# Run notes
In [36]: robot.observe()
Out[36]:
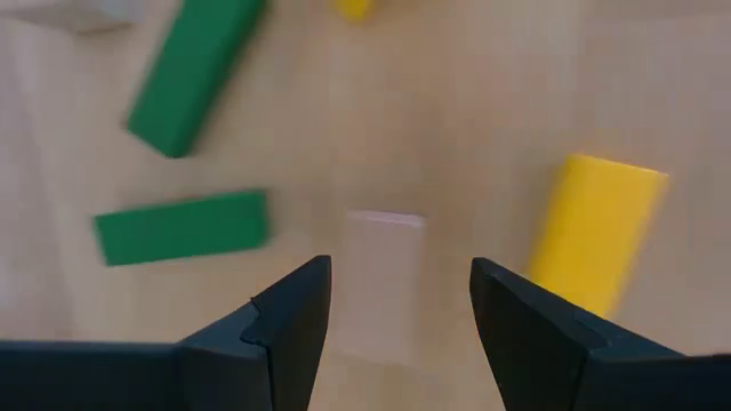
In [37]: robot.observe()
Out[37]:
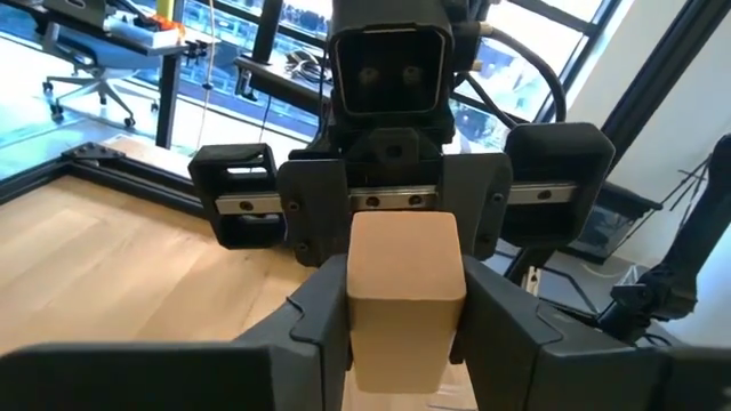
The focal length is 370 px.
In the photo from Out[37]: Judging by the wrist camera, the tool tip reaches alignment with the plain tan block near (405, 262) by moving up.
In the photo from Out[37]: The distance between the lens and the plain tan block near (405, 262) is 0.094 meters.
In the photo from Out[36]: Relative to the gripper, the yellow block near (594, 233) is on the right.
